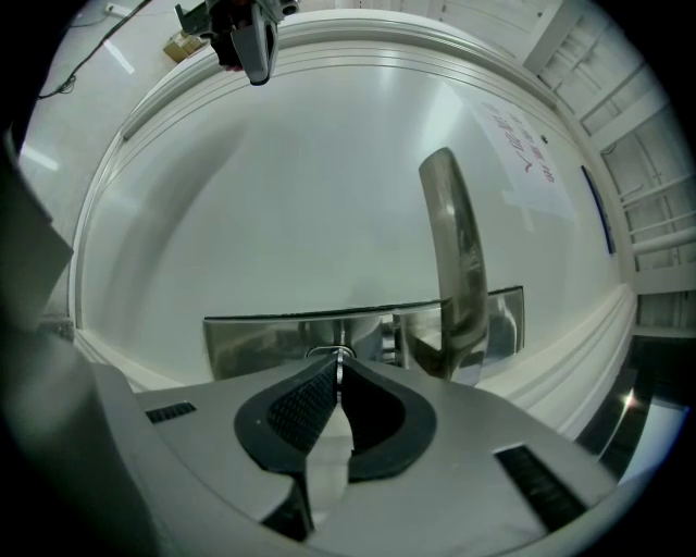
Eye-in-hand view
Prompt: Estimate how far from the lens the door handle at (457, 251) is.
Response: 0.070 m

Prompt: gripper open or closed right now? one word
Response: Closed

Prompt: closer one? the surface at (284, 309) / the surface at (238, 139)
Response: The surface at (284, 309)

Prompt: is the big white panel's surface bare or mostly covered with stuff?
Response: mostly bare

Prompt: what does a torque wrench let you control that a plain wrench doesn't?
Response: how tightly a fastener is turned

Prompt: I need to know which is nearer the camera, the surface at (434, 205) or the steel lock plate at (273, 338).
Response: The surface at (434, 205)

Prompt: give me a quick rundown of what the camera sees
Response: Fisheye view of a large white panel, with a shiny metal plate and a curved metal handle near the gripper. The grey gripper with black fingertips fills the bottom of the frame, and a sheet with red writing is on the panel at upper right. Part of another dark device shows at the top, with an indoor space around the edges.

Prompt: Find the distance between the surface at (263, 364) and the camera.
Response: 0.120 m

